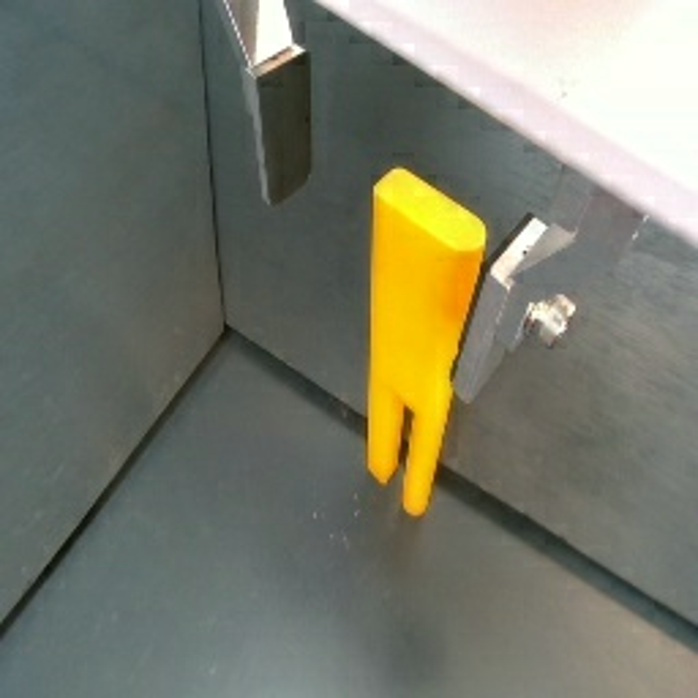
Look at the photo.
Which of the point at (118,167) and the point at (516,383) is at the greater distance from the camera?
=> I think the point at (118,167).
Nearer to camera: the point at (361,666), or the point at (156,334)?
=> That would be the point at (361,666).
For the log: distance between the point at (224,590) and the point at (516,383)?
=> 17.8 cm or so.
